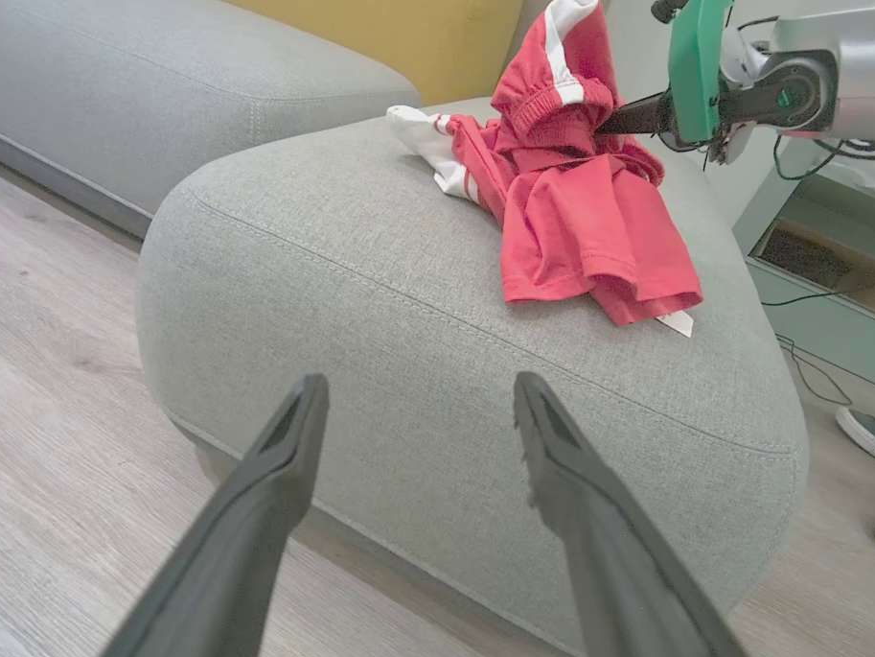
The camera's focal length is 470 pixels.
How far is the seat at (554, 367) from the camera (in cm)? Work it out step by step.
Physical size ≈ 51.2 cm
Opposite edges: (203, 168), (798, 505)
Size in the image = √((798 − 203)² + (505 − 168)²) = 684 px
Distance = focal length × physical size ÷ size in the image = 470 × 51.2 ÷ 684 = 35.2 cm
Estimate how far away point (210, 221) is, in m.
0.361
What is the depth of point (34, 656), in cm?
36.7
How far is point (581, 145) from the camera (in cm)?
35.9
